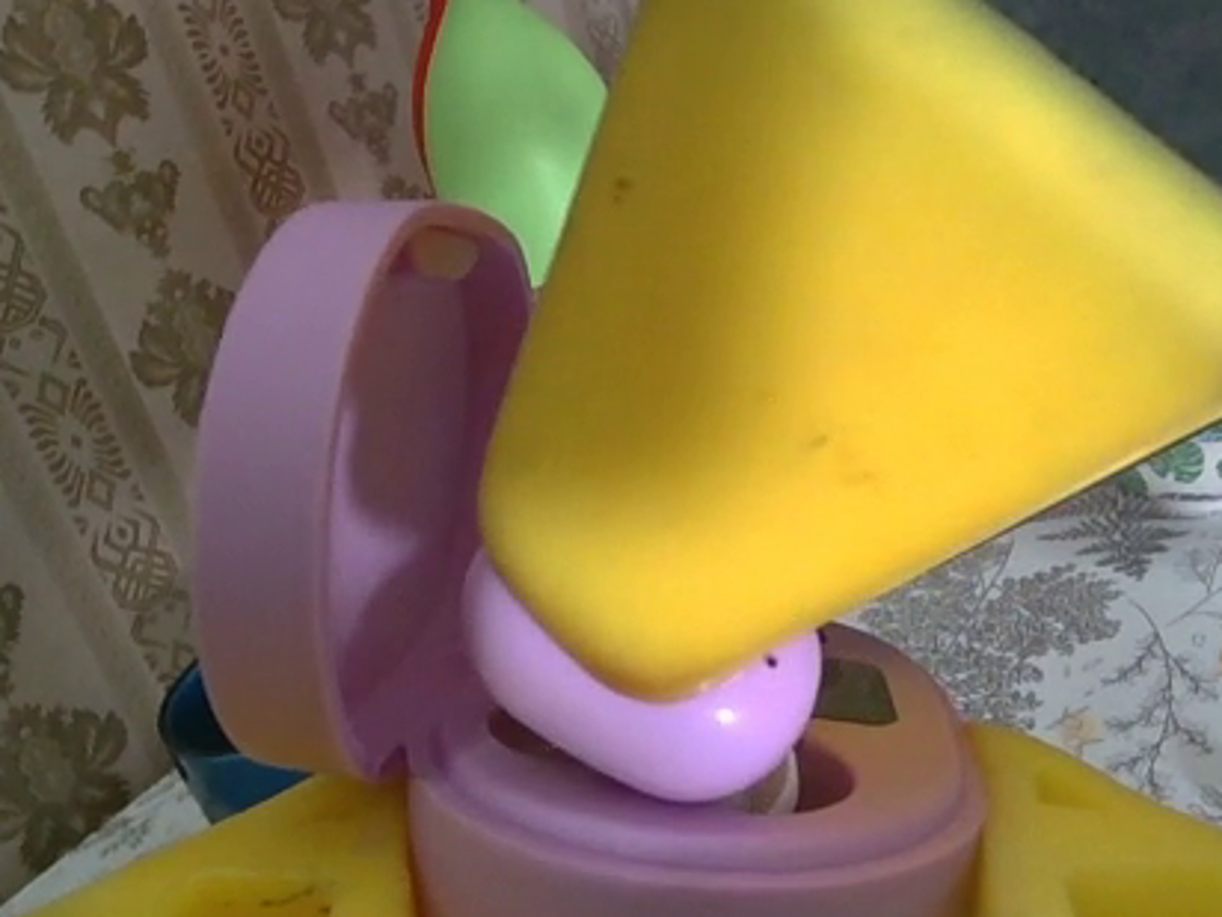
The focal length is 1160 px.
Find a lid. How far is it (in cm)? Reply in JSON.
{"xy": [327, 378], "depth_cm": 6.3}
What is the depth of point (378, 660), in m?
0.080
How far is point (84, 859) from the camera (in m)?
0.463
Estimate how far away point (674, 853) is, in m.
0.062
